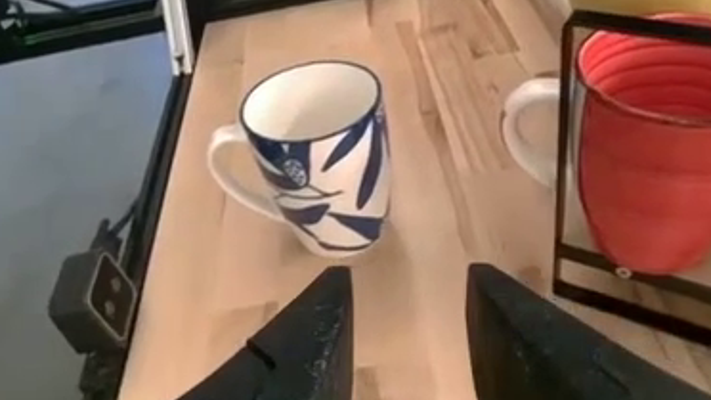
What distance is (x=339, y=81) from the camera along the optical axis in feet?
1.267

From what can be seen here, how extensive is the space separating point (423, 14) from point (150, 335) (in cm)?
42.3

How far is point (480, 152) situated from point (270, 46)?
0.281 meters

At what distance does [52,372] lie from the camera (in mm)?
1506

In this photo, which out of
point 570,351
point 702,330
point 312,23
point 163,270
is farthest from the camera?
point 312,23

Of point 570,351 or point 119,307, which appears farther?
point 119,307

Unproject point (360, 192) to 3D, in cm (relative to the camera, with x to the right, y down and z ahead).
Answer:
(0.3, -0.5, 36.8)

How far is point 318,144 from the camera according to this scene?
13.14 inches

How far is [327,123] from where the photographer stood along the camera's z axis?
15.44 inches

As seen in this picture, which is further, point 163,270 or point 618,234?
point 163,270

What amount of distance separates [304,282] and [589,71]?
8.79 inches

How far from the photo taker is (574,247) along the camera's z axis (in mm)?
332

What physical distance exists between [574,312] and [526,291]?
282mm

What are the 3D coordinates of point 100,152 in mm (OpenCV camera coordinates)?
(-902, -171, 2176)

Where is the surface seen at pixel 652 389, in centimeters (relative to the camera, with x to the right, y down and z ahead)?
(3.1, 1.9, 6.4)

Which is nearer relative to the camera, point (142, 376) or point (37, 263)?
point (142, 376)

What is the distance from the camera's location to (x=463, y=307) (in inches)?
14.48

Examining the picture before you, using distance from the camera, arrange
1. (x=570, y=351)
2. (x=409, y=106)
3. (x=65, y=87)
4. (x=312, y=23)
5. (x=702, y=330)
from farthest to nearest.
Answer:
1. (x=65, y=87)
2. (x=312, y=23)
3. (x=409, y=106)
4. (x=702, y=330)
5. (x=570, y=351)

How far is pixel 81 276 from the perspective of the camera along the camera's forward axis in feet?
1.198

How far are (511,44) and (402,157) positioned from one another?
179 millimetres

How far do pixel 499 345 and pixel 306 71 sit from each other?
326 millimetres

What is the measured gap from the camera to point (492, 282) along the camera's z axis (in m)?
0.097

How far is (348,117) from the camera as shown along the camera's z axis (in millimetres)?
387
